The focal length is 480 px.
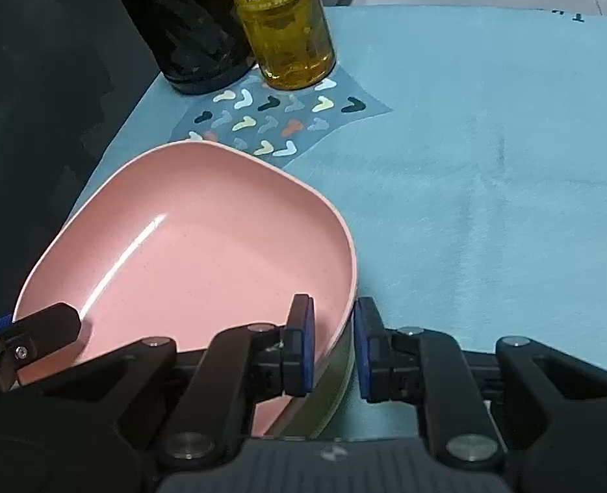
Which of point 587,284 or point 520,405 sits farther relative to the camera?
point 587,284

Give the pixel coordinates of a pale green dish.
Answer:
(325, 395)

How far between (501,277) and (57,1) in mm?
468

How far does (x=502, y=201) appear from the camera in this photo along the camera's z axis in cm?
24.1

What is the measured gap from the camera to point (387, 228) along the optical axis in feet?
0.830

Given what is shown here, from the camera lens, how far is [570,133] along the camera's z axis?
0.249 metres

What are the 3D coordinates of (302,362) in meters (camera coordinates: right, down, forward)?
(0.000, 0.025, 0.101)

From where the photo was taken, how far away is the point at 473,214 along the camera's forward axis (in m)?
0.243

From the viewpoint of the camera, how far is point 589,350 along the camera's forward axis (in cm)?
18.9

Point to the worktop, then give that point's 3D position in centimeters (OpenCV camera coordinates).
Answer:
[554,214], at (13.0, -1.4, 22.8)

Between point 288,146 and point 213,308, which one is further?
point 288,146

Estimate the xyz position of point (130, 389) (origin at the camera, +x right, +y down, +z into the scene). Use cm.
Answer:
(-2.9, 2.4, 7.5)

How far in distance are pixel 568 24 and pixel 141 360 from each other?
0.360 m

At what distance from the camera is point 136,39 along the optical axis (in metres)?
0.520

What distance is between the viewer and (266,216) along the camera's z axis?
0.631 feet

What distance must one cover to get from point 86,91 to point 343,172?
340 millimetres

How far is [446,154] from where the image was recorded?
26.7cm

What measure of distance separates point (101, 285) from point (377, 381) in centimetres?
15.5

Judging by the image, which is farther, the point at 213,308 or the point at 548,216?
the point at 548,216
